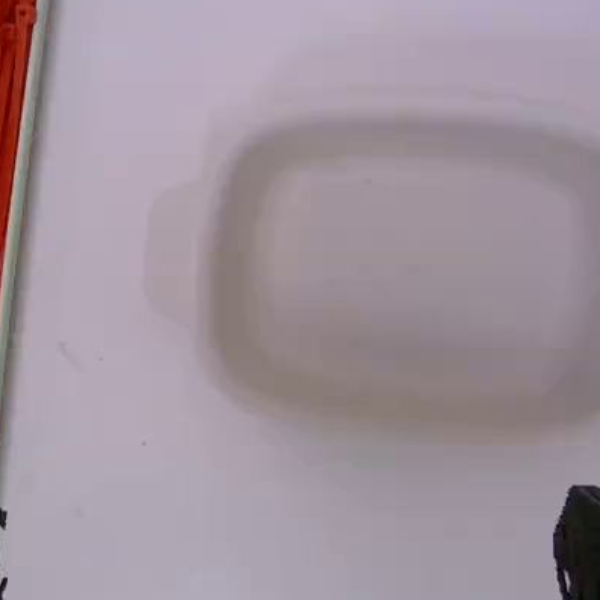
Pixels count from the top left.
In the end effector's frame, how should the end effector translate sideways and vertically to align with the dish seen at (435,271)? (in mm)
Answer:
Right 74 mm / down 36 mm.
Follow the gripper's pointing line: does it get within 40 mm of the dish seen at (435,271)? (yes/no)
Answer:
No.
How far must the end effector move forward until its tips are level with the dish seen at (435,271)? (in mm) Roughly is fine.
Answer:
193 mm.
